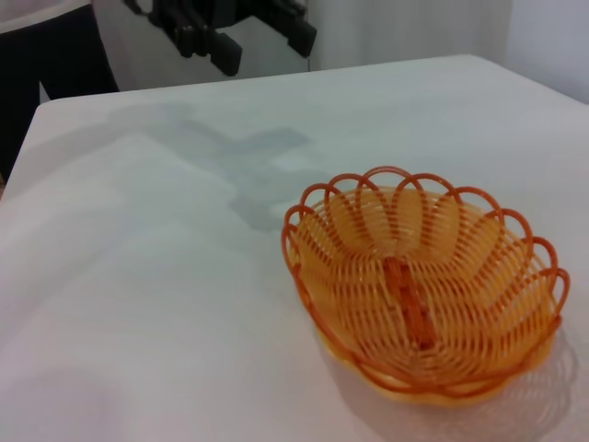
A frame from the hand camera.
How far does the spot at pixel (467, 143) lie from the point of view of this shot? 0.556 m
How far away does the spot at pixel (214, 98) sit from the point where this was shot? 0.674 m
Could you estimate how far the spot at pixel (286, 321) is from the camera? 0.335 m
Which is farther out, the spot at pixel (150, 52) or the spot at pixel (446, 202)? the spot at pixel (150, 52)
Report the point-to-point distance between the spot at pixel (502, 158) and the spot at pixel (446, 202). 0.186 m
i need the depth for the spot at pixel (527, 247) 0.323 m
